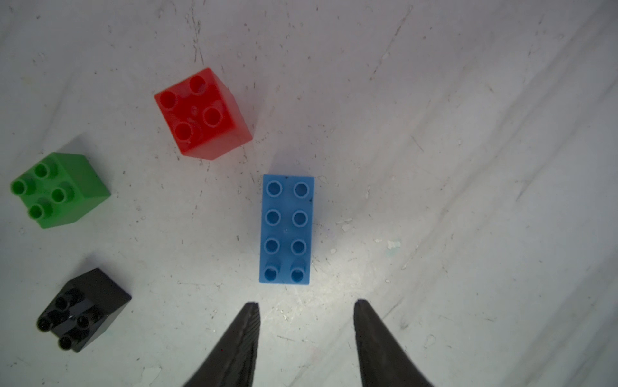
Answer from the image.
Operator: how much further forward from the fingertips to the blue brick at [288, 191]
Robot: about 0.058 metres
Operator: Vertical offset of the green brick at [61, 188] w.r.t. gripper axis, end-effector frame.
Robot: 0.030 metres up
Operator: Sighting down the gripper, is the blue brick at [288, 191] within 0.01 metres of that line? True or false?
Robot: false
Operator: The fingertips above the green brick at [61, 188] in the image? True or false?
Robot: false
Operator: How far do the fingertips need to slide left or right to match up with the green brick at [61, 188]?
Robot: 0.147 metres to the left
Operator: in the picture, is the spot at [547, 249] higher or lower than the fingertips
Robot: higher
